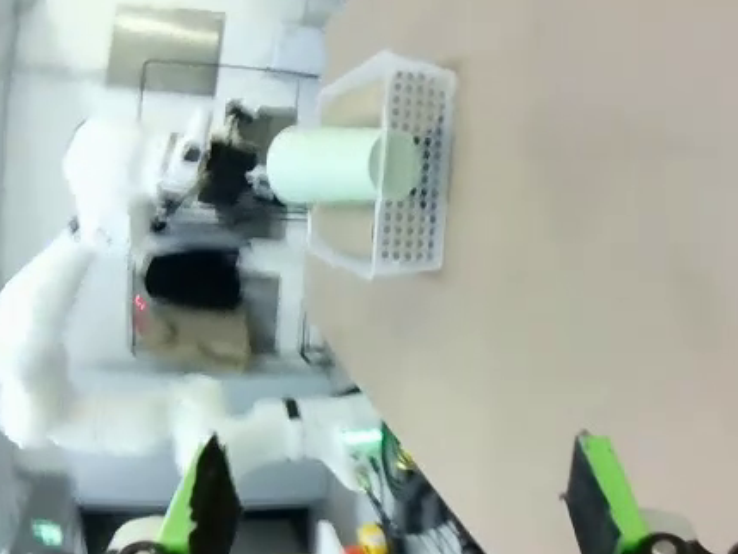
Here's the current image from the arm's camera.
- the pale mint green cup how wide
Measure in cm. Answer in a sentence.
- The width across the pale mint green cup works out to 7.1cm.
